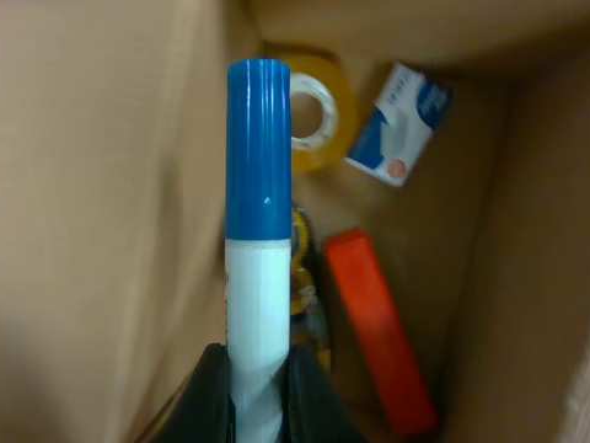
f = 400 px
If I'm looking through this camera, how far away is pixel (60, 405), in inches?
roughly 5.4 inches

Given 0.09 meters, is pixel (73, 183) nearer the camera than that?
nope

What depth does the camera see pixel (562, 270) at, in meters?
roughly 0.136 meters

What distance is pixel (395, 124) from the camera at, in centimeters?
roughly 19.8 centimeters

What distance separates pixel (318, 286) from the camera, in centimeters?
roughly 21.7 centimeters

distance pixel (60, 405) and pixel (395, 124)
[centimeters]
roughly 18.5 centimeters

